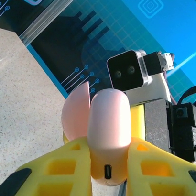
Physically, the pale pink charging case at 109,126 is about 4 cm in length.
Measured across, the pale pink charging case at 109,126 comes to 2 cm.
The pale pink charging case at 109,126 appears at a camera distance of 8 cm.
